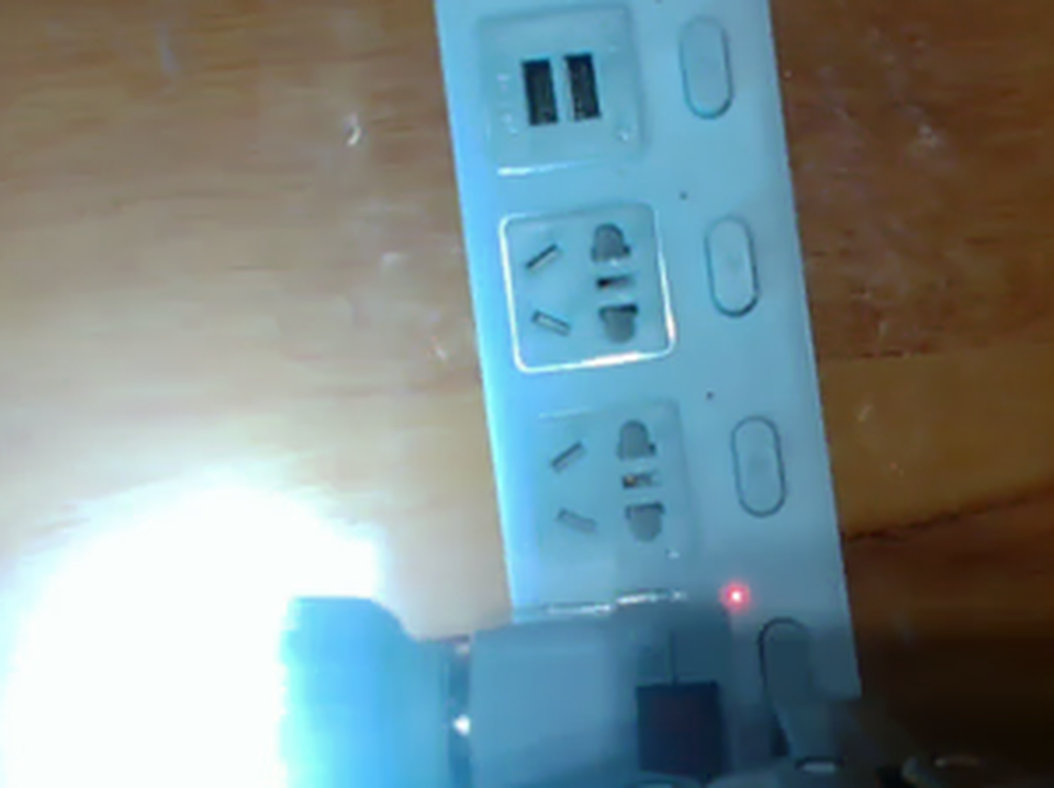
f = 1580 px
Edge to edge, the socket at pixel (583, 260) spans 3.3 cm.
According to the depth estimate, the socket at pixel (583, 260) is 33.0 cm from the camera.
